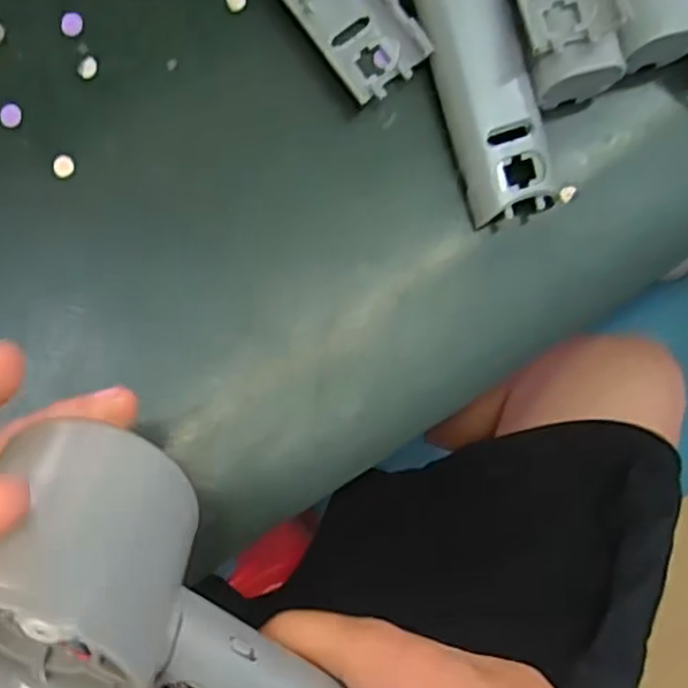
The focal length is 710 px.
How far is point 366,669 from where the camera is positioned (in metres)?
0.18

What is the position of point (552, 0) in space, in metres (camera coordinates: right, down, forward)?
(0.070, -0.120, 0.310)

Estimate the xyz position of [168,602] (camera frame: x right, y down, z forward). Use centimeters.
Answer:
(-4.1, 6.0, 15.4)

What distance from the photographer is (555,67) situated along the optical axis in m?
0.31

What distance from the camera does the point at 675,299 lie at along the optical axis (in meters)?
1.25

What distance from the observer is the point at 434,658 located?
180 millimetres

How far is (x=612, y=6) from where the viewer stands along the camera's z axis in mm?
303

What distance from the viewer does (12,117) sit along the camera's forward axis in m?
0.29

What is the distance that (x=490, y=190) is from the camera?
305 mm

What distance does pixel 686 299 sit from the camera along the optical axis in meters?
1.25

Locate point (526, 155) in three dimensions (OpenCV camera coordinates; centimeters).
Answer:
(6.4, -6.6, 30.6)

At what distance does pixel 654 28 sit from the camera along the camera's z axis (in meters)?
0.31

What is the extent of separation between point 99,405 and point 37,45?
0.18 m
